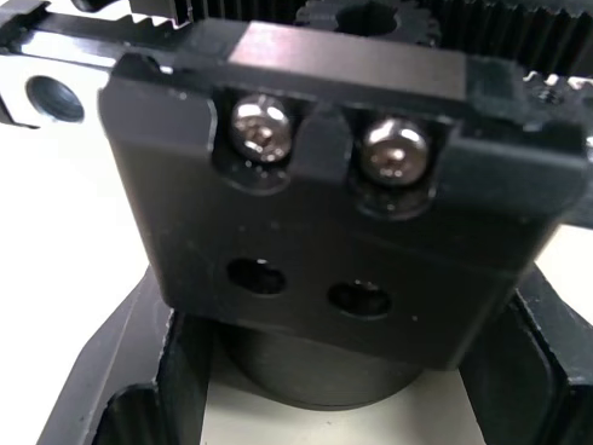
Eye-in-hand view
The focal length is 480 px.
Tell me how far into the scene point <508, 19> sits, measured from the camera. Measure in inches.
Close to 2.4 in.
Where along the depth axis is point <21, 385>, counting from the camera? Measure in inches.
It's 3.3 in away.
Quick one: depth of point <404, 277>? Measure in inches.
I'd estimate 1.9 in.
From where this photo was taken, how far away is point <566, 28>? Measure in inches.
2.6 in, roughly.
